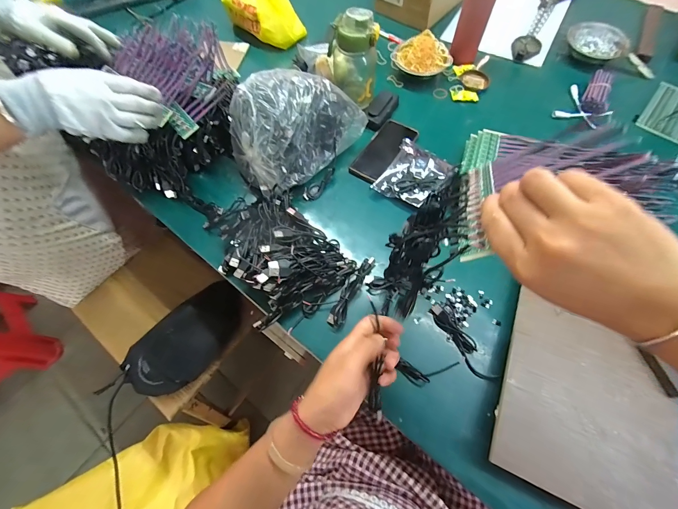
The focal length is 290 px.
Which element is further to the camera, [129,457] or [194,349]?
[129,457]

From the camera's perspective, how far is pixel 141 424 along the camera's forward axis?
3.388 feet

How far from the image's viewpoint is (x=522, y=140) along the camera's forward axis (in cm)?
53.3

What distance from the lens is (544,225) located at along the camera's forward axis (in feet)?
0.59

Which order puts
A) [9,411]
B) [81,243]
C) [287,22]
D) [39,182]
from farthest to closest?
1. [9,411]
2. [287,22]
3. [81,243]
4. [39,182]

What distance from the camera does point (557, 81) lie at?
68.2cm

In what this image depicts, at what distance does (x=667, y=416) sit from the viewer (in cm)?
35.7

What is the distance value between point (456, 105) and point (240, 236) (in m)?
0.54

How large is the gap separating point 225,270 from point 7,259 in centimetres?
39.3

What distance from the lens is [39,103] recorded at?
34.7 centimetres

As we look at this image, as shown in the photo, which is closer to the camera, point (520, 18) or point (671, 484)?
point (671, 484)

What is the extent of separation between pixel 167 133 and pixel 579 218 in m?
0.56

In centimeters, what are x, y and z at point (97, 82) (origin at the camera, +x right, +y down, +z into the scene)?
(-30.8, -21.9, 37.4)

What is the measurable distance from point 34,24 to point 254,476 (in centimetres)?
69.8

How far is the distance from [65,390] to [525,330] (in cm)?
155.9

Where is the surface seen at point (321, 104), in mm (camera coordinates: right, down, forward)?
(-29, -253, 495)

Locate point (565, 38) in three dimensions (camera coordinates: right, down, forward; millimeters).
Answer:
(542, -516, 700)

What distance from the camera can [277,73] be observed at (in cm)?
48.2

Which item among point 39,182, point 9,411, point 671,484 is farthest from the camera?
point 9,411

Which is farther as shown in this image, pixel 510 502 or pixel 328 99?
pixel 328 99

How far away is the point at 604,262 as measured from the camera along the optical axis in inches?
6.47

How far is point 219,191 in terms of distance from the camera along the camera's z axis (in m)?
0.55

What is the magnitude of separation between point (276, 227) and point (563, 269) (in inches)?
14.75
